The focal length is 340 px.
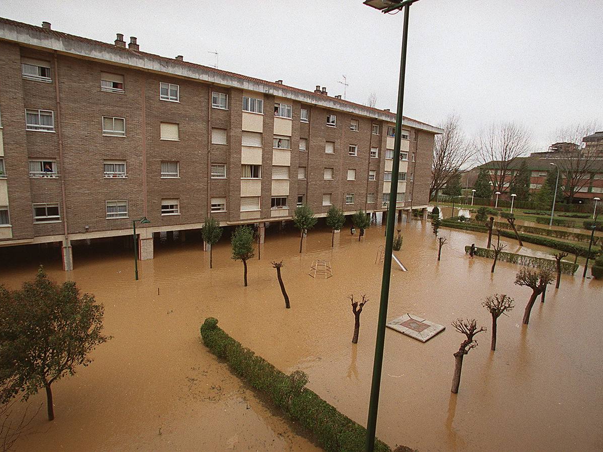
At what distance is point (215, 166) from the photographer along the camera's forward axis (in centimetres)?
2306

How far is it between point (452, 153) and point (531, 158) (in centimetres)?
2650

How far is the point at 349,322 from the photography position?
13897 millimetres

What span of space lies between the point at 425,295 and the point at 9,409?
16.4m

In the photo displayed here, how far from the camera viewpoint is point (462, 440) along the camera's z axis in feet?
26.3

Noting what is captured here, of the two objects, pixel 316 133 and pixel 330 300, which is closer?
pixel 330 300

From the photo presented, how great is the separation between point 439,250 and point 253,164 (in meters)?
14.7

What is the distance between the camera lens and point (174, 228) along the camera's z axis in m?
21.8

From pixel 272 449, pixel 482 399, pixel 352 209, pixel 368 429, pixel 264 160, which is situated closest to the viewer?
pixel 368 429

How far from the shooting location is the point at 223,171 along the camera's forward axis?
2343cm

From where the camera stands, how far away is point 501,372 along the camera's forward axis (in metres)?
10.9

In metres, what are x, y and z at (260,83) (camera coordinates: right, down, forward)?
(-2.87, -9.84, 23.44)

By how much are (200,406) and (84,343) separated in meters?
3.21

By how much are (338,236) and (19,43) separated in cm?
2464

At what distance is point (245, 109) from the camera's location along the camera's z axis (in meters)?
23.5

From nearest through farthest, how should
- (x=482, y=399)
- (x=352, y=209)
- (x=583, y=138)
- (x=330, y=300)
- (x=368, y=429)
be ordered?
1. (x=368, y=429)
2. (x=482, y=399)
3. (x=330, y=300)
4. (x=352, y=209)
5. (x=583, y=138)

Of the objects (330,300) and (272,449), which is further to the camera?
(330,300)

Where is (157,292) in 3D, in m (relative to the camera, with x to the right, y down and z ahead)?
(-6.87, 3.16, 16.10)

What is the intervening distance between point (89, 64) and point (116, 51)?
1.54 metres

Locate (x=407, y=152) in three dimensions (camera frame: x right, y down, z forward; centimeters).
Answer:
(1191, -821, 3828)

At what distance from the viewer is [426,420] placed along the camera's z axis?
861 centimetres

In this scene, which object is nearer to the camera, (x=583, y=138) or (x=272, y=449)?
(x=272, y=449)

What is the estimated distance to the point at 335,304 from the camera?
619 inches
